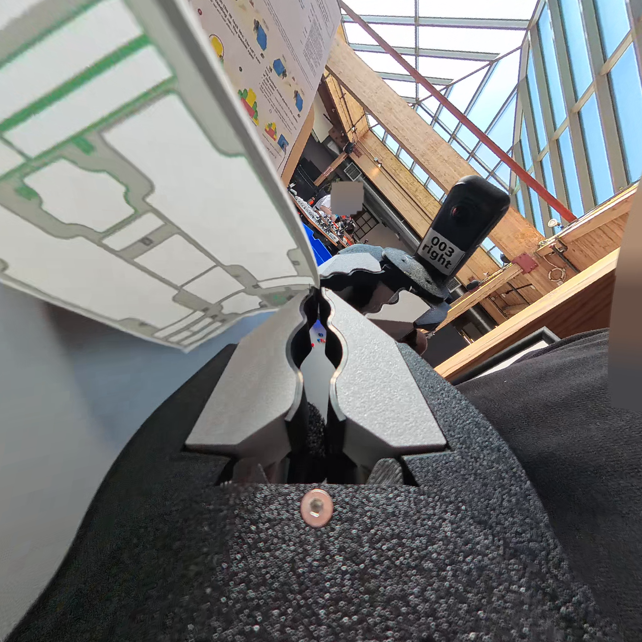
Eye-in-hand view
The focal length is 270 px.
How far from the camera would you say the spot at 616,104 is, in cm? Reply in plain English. Relative to the camera, the spot at 616,104 sits at a depth of 384.5 centimeters.
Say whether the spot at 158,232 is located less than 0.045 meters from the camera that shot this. no
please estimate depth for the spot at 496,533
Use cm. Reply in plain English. The estimated depth of the spot at 496,533 from the camera is 4.9 centimeters.
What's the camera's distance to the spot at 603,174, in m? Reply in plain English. The distance between the lens and the spot at 603,174 is 4.270 meters.
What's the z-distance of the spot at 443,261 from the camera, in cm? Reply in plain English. Along the camera's viewing axis, the spot at 443,261 is 25.0 centimeters out.
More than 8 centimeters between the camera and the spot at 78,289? yes
